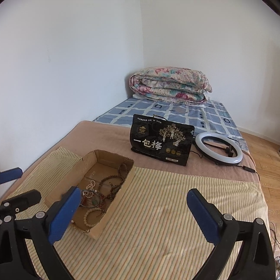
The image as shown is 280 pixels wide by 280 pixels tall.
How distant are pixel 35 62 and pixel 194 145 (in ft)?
2.657

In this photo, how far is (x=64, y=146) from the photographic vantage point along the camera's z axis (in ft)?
1.856

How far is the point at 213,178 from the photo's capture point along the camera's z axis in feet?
1.318

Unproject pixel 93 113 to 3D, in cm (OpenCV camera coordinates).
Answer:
(-31.4, -18.5, 85.6)

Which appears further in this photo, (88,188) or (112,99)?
(112,99)

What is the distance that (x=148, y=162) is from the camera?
48.6cm

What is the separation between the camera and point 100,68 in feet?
2.629

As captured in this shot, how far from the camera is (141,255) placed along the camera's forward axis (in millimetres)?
215

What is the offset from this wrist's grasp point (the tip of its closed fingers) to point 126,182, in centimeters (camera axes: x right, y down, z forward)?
(-3.0, 6.9, 22.1)

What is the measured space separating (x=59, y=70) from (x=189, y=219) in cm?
80.6

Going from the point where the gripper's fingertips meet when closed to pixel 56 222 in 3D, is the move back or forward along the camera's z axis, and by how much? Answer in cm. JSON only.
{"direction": "back", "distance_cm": 6.8}

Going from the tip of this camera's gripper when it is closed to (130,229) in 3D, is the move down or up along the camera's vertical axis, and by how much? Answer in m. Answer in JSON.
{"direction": "down", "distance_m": 0.174}

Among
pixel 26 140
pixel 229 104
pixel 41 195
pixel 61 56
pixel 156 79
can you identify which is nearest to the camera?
pixel 41 195

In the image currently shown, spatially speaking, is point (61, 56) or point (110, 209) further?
point (61, 56)

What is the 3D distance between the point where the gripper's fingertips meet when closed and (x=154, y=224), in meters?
0.234

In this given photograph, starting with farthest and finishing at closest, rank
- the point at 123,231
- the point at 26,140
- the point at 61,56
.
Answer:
1. the point at 61,56
2. the point at 26,140
3. the point at 123,231

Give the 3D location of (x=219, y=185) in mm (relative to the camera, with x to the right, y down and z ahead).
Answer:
(272, 148, 371)

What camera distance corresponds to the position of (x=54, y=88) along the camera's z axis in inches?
20.43

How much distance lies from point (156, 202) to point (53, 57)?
743mm

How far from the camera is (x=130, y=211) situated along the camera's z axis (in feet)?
1.039

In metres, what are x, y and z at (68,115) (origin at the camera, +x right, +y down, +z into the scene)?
(-0.393, -0.142, 0.647)

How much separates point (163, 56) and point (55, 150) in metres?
1.495

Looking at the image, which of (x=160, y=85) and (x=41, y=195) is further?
(x=160, y=85)

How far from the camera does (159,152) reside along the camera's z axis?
1.595 feet

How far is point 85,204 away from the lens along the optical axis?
1.052 feet

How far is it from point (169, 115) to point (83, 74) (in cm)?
62.6

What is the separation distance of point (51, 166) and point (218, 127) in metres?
0.979
